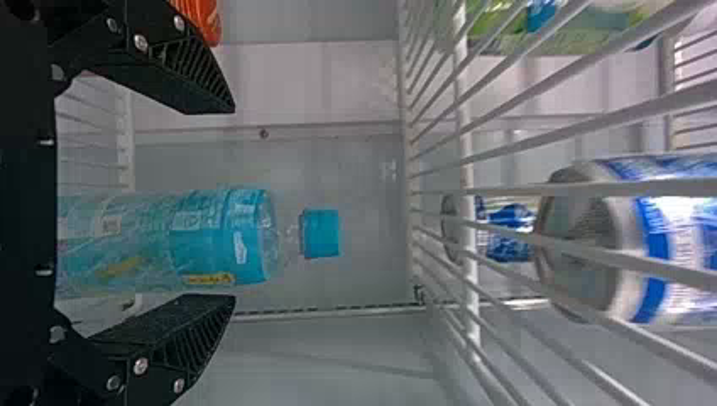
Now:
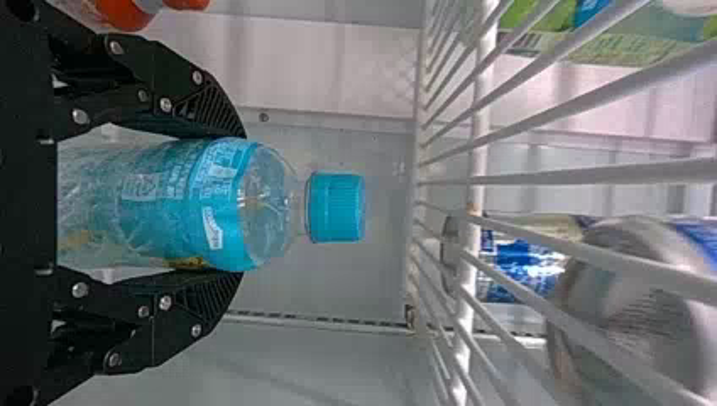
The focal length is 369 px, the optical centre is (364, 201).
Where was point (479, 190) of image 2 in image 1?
[468, 168]
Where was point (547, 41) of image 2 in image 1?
[507, 42]
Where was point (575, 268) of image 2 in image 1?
[547, 201]
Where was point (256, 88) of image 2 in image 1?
[254, 109]
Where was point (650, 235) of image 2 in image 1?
[587, 170]
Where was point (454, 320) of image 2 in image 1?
[462, 278]
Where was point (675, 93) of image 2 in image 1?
[622, 72]
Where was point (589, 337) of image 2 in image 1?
[558, 242]
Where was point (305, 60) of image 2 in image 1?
[296, 77]
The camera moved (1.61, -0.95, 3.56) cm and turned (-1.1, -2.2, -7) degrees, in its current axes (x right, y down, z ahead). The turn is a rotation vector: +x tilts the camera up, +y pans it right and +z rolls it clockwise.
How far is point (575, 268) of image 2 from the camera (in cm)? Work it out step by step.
In image 1: (547, 201)
Lens distortion: small
With the camera's turn undone = (547, 201) rotated by (1.1, 2.2, 7) degrees = (564, 217)
Parallax in y = 217 - 268 = -51 px
Pixels from centre = 217 - 201 = 16 px
Depth = (focal length × move down - pixels from centre × move ahead) / parallax = (369 × (-0.95) - 16 × 3.56) / (-51) = (-350.55 - 56.96) / (-51) = -407.51 / (-51) = 8.0 cm
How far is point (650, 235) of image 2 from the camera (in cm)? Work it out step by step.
In image 1: (587, 170)
Lens distortion: small
With the camera's turn undone = (587, 170) rotated by (1.1, 2.2, 7) degrees = (610, 191)
Parallax in y = 191 - 235 = -44 px
Pixels from centre = 191 - 201 = -10 px
Depth = (focal length × move down - pixels from centre × move ahead) / parallax = (369 × (-0.95) - (-10) × 3.56) / (-44) = (-350.55 - (-35.6)) / (-44) = -314.95 / (-44) = 7.2 cm
